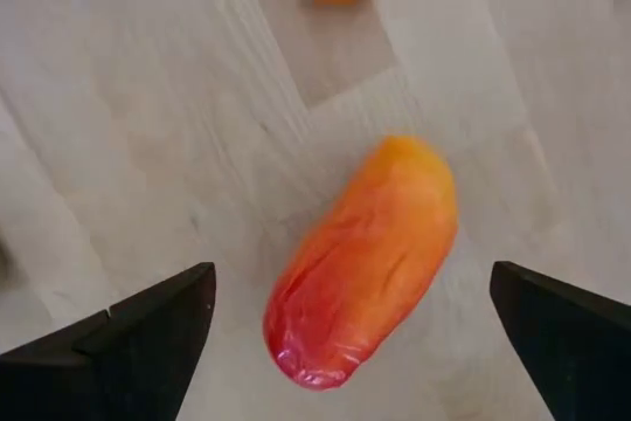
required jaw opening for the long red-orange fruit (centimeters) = 5.1
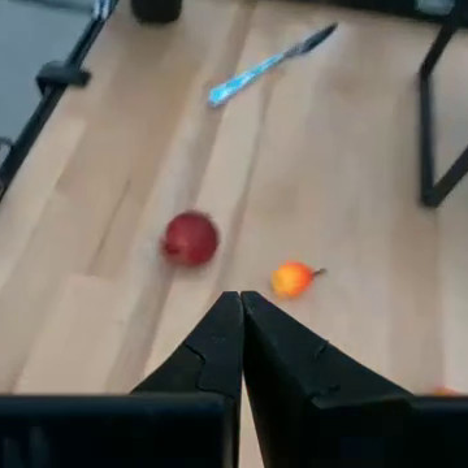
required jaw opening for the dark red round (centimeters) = 4.6
